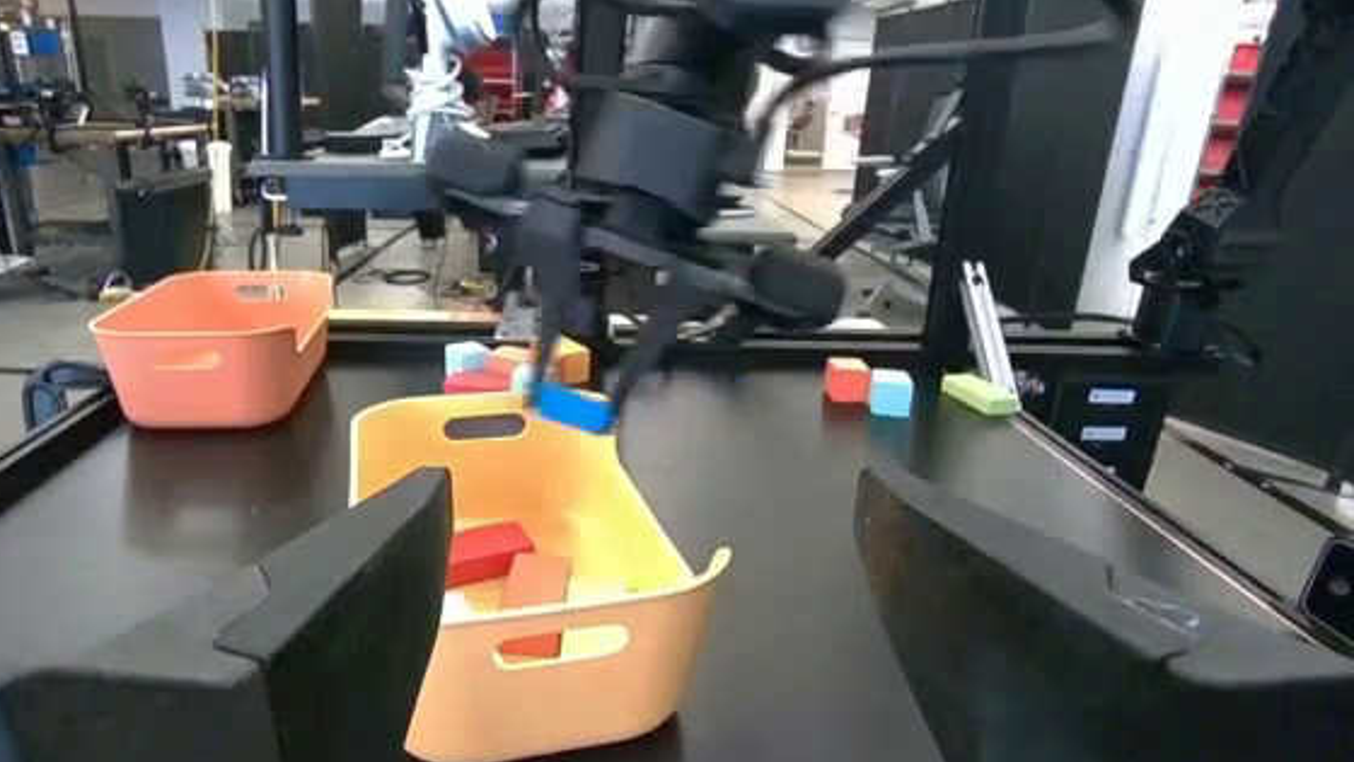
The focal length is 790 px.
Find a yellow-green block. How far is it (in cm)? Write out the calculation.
Position in the image: (997, 402)
Edges: (948, 378), (1014, 413)
Size in pixels = sqrt((1014 - 948)**2 + (413 - 378)**2) = 75 px
Real size ~ 6.3 cm
Distance from the camera = focal length * real size / size in pixels = 790 * 6.3 / 75 = 66.4 cm
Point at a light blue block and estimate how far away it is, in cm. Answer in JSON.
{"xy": [888, 381], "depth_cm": 67.3}
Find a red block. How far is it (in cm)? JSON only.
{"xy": [487, 545], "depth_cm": 39.8}
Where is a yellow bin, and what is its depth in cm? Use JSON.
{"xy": [508, 707], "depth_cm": 27.4}
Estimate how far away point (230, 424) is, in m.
0.585
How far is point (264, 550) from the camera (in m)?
0.439
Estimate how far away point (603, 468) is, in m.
0.446
